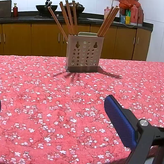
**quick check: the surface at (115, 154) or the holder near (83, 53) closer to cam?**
surface at (115, 154)

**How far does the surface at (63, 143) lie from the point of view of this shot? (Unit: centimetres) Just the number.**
21.7

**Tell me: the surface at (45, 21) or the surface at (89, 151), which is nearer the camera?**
surface at (89, 151)

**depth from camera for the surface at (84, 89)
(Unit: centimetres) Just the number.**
38.4

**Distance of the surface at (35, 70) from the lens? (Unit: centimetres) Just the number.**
44.6

